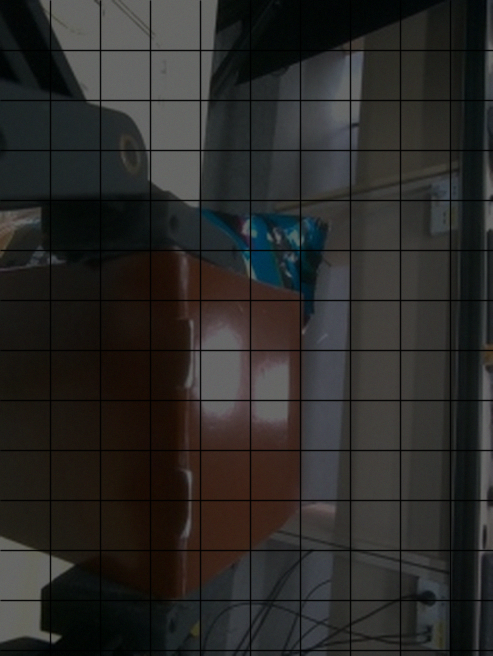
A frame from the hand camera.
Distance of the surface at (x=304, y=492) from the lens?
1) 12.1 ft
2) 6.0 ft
2
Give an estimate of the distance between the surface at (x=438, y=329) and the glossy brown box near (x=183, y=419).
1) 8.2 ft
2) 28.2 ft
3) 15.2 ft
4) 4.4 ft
4
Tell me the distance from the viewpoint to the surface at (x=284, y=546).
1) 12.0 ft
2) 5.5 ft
2
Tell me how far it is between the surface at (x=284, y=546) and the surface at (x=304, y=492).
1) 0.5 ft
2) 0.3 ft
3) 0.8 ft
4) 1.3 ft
3
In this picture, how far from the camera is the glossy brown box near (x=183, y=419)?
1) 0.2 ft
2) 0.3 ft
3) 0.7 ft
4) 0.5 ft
1
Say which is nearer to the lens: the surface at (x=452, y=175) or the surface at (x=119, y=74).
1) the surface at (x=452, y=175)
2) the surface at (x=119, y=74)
2
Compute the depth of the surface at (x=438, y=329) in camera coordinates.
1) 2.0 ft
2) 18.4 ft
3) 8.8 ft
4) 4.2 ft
4
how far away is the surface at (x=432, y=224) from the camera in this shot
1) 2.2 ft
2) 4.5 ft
2
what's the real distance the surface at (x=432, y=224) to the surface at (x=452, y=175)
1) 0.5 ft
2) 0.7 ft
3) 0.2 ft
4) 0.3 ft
1
